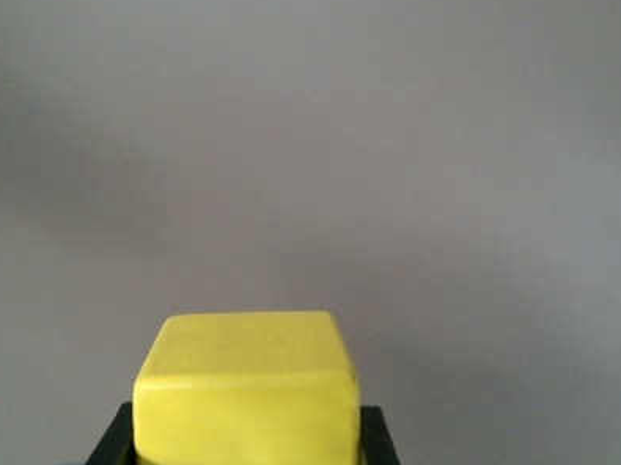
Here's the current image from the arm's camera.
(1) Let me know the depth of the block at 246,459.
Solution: 13.5 cm.
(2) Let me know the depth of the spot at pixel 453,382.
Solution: 36.1 cm.
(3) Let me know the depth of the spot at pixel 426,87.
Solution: 32.1 cm.
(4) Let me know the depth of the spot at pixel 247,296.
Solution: 35.4 cm.
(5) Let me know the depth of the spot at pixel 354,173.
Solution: 33.4 cm.
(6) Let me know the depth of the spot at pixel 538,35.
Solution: 31.2 cm.
